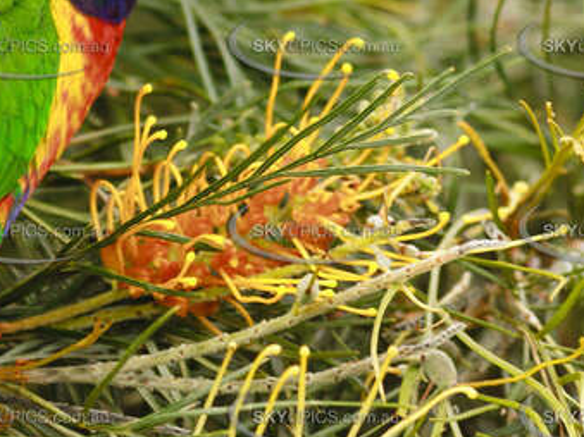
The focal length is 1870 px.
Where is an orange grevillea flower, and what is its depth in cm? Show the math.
Position in the image: (262, 219)
Opposite edges: (100, 236), (462, 143)
Apparent span = √((462 − 100)² + (236 − 143)²) = 374 px
Real span ≈ 9.3 cm
Distance = focal length × real span ÷ apparent span = 1870 × 9.3 ÷ 374 = 46.5 cm
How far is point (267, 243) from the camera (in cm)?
46.3
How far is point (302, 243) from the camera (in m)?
0.467
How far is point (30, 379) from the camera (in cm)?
46.2
